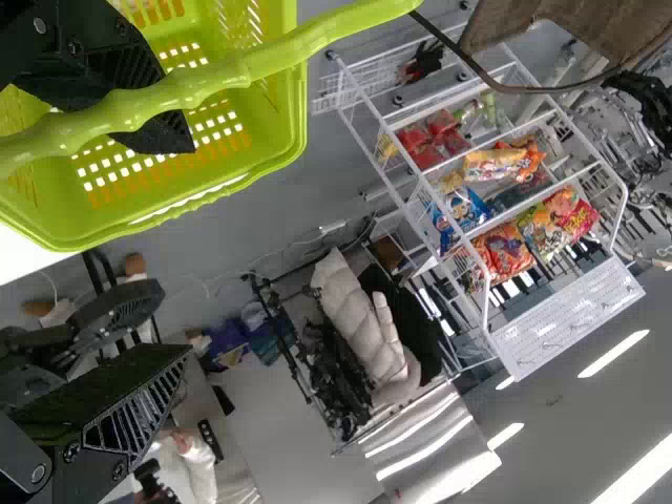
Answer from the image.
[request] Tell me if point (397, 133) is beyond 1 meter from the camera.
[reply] Yes.
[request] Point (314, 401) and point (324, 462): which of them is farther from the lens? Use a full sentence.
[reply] Of point (314, 401) and point (324, 462), the one with the larger depth is point (324, 462).
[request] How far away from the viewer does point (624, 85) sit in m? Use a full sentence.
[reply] Looking through the camera, point (624, 85) is about 3.36 meters away.
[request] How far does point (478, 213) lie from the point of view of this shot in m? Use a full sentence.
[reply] As far as I can tell, point (478, 213) is 1.66 meters from the camera.
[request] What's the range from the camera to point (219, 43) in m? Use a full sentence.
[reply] The camera depth at point (219, 43) is 0.44 meters.
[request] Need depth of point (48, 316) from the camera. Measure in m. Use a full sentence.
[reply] As far as I can tell, point (48, 316) is 2.10 meters from the camera.
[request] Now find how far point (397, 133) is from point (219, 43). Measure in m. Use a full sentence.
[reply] The direct distance between point (219, 43) and point (397, 133) works out to 1.38 meters.
